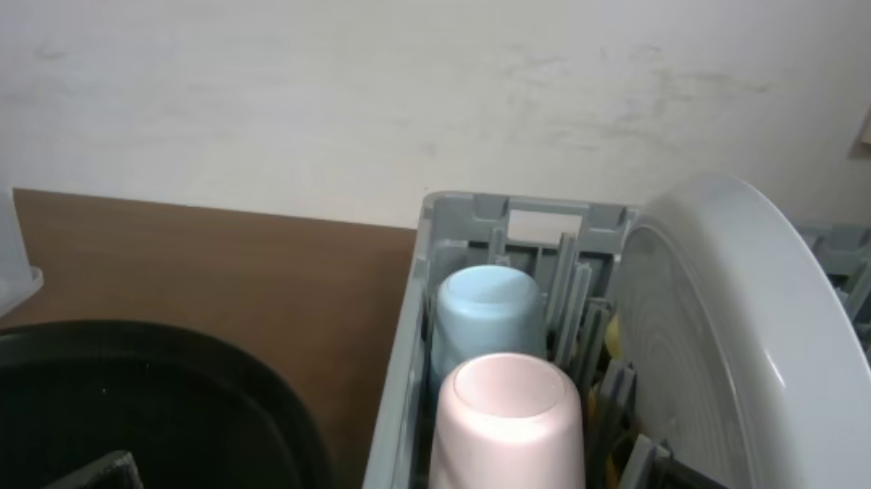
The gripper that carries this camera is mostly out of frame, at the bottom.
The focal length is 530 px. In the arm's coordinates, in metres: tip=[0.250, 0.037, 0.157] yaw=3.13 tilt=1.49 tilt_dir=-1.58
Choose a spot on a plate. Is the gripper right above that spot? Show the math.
Plate: pixel (757, 392)
Going straight down, the gripper lands: below the picture
Offset right in the picture ~ 0.083 m
Offset up in the picture ~ 0.026 m
Picture right, in the arm's axes = (cos(yaw), sin(yaw)) = (cos(3.13), sin(3.13)) = (-1.000, 0.012)
Picture up, in the arm's axes = (-sin(yaw), cos(yaw)) = (-0.012, -1.000)
Move = offset right * picture right + offset up * picture up = 0.083 * (-1.000, 0.012) + 0.026 * (-0.012, -1.000) = (-0.083, -0.025) m
New position = tip + move = (0.250, 0.037) + (-0.083, -0.025) = (0.167, 0.012) m
Distance to move = sqrt((-0.083)**2 + (-0.025)**2) = 0.087 m
Lined up (within 0.02 m)? 0.087 >= 0.02, so no
